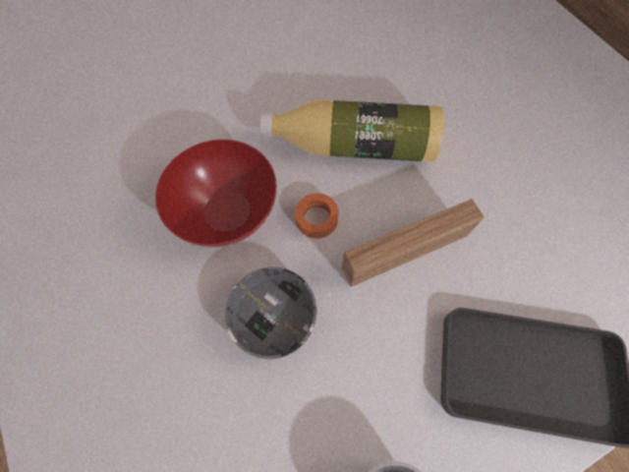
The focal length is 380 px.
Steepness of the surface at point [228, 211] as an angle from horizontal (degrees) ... 0
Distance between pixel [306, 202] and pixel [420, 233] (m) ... 0.135
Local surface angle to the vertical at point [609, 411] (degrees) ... 90
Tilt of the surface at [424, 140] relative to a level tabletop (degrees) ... 51
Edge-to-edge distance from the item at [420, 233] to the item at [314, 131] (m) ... 0.070
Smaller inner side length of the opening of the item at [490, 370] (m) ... 0.100
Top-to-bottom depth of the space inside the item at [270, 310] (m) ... 0.025
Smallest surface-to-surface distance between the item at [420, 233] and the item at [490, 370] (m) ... 0.068
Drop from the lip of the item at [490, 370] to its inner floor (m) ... 0.016
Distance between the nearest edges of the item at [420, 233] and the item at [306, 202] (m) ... 0.043
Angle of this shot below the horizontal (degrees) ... 67
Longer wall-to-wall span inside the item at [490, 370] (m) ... 0.168
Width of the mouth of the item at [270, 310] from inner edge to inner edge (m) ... 0.087
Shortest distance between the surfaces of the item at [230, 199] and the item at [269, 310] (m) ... 0.035
